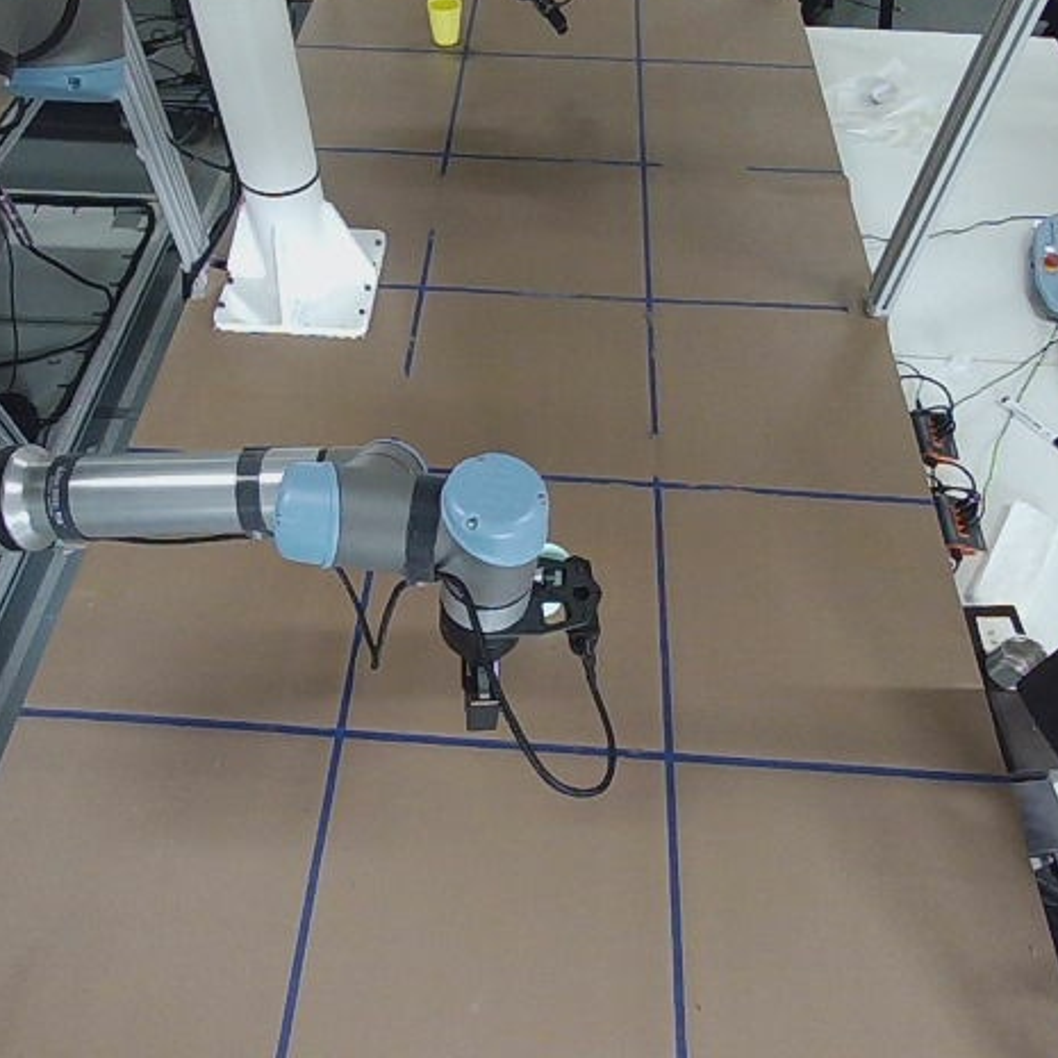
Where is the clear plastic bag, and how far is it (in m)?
(883, 108), 1.949 m
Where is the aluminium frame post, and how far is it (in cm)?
(1022, 7), 101.7 cm
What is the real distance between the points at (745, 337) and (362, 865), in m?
1.006
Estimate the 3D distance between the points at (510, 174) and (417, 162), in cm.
19.2
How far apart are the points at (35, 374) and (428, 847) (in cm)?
199.0
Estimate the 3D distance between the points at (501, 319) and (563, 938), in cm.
94.9
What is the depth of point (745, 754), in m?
1.008
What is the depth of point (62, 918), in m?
0.909
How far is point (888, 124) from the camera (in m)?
1.925
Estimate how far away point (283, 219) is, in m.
1.308
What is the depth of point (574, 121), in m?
1.781
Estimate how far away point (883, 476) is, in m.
1.248
